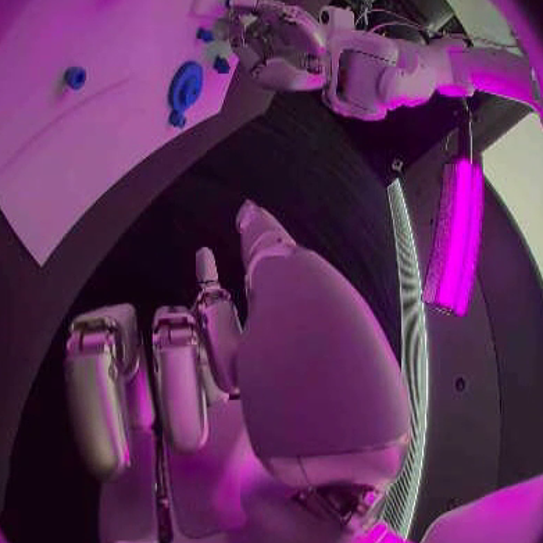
Q1. Tell me how far into the scene the point at column 134, row 131 sits, measured from the camera. (in cm)
A1. 16.5 centimetres

Q2. Taking the point at column 153, row 153 as the closer one, how much farther is the point at column 192, row 127 in cm?
A2. 6.2 centimetres

Q3. depth of the point at column 150, row 107
(in cm)
A3. 16.7 centimetres

Q4. Okay, the point at column 129, row 153 versus the point at column 121, row 204: which one's closer to the camera?
A4. the point at column 129, row 153

Q5. Give the depth of the point at column 102, row 231 relative to the camera. (in cm)
A5. 20.5 centimetres

Q6. Between the point at column 102, row 231 and the point at column 150, row 107, how far is it in cm?
A6. 15.9 centimetres

